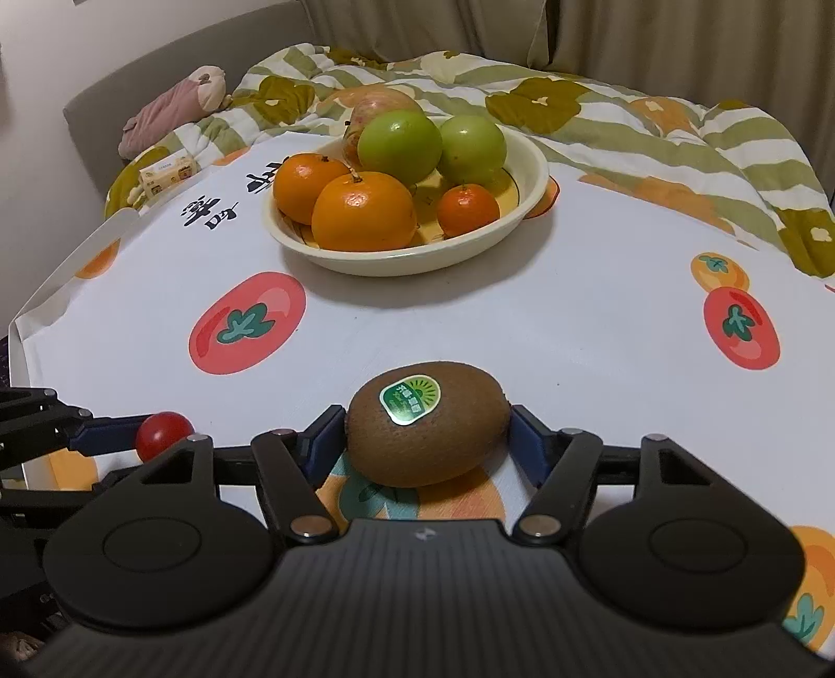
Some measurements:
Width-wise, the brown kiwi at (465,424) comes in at 2.2 in.
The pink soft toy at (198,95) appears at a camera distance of 34.4 in.
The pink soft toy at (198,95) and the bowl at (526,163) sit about 44.0 in from each other.
